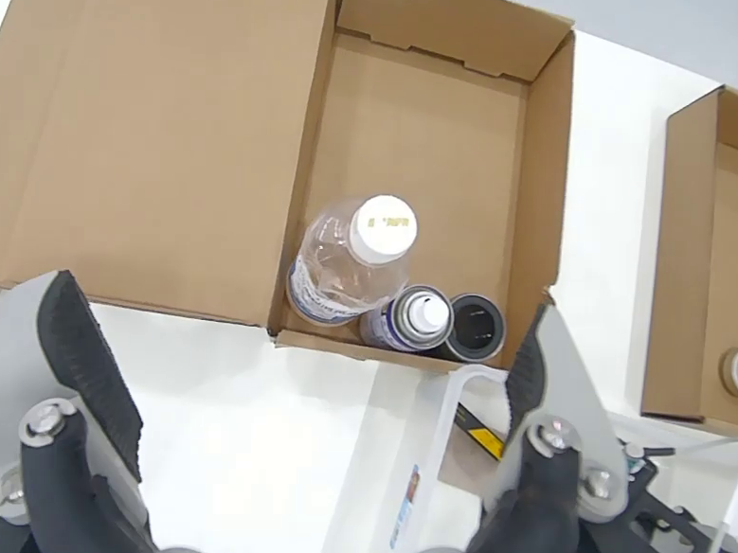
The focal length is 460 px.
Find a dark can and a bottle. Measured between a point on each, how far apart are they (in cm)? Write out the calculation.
Dark can: at (474, 328), depth ≈ 33.7 cm
Bottle: at (359, 259), depth ≈ 22.8 cm
Difference in the image plane ≈ 10.3 cm
Depth difference = 33.7 - 22.8 = 10.9 cm
Total distance = √(difference in the image plane² + depth difference²) = √(10.3² + 10.9²) = 15.0 cm
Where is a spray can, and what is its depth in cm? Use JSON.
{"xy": [412, 316], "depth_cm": 29.7}
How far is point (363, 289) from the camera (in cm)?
25.6
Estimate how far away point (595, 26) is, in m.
1.500
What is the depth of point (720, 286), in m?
0.454
